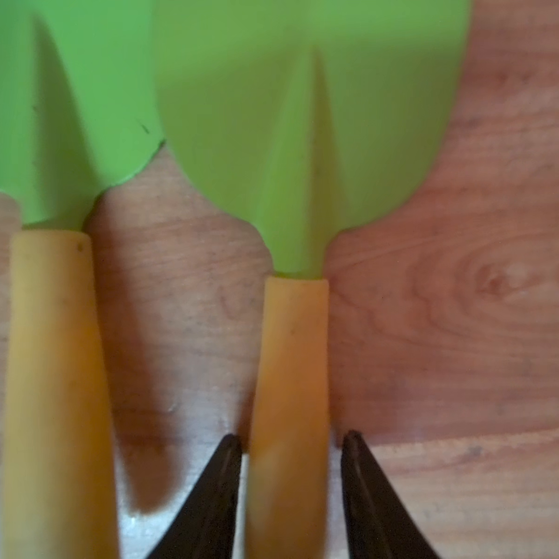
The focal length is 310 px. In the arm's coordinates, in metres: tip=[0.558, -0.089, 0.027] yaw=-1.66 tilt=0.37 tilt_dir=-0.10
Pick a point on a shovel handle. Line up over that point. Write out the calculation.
Shovel handle: at (60, 515)
Where the gripper would land: (293, 451)
Gap right in the image: about -0.054 m
Gap up in the image: about -0.001 m
Image right, in the arm's axes = (cos(yaw), sin(yaw)) = (cos(-1.66), sin(-1.66)) = (-0.089, -0.996)
Image up, in the arm's axes = (-sin(yaw), cos(yaw)) = (0.996, -0.089)
Move = gap right * image right + gap up * image up = -0.054 * (-0.089, -0.996) + (-0.001) * (0.996, -0.089) = (0.004, 0.054) m
New position = tip + move = (0.558, -0.089) + (0.004, 0.054) = (0.562, -0.035) m
Distance to move = sqrt(0.004^2 + 0.054^2) = 0.054 m
Lined up already (within 0.02 m)? 0.054 >= 0.02, so no
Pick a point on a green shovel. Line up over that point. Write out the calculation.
Green shovel: at (306, 92)
Where the gripper would land: (293, 451)
Gap right in the image: about 0.003 m
Gap up in the image: about 0.095 m
Image right, in the arm's axes = (cos(yaw), sin(yaw)) = (cos(-1.66), sin(-1.66)) = (-0.089, -0.996)
Image up, in the arm's axes = (-sin(yaw), cos(yaw)) = (0.996, -0.089)
Move = gap right * image right + gap up * image up = 0.003 * (-0.089, -0.996) + 0.095 * (0.996, -0.089) = (0.094, -0.011) m
New position = tip + move = (0.558, -0.089) + (0.094, -0.011) = (0.652, -0.100) m
Distance to move = sqrt(0.094^2 + (-0.011)^2) = 0.095 m
Lined up already (within 0.02 m)? 0.095 >= 0.02, so no
